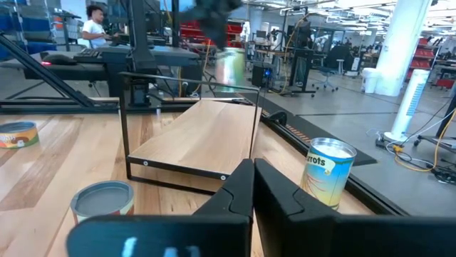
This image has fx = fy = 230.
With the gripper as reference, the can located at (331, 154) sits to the right.
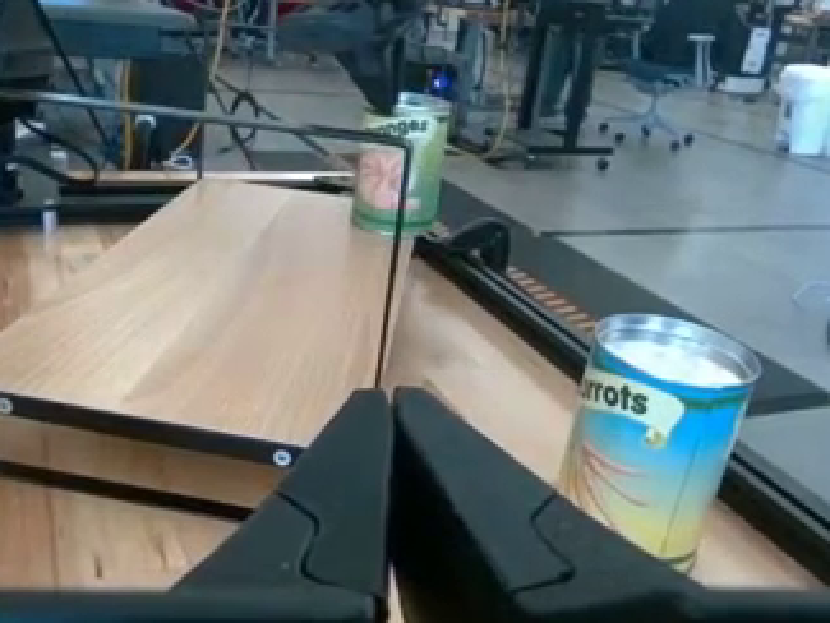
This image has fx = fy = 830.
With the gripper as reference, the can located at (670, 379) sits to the right.
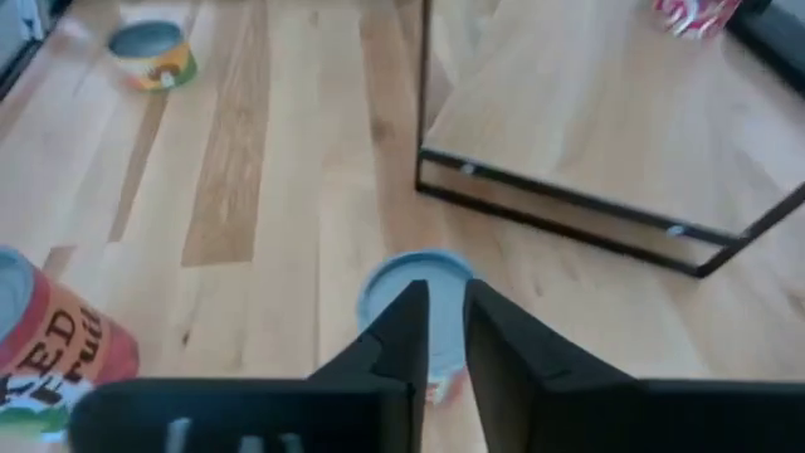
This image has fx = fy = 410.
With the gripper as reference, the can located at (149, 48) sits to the left.
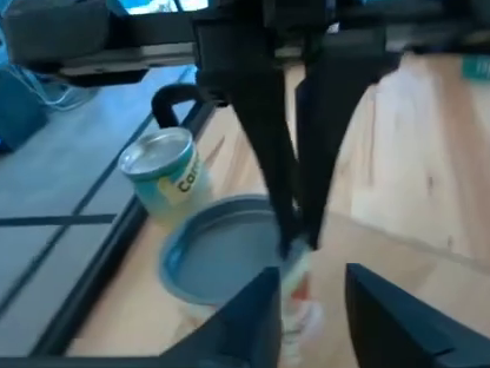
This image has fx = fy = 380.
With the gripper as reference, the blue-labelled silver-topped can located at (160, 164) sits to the left.
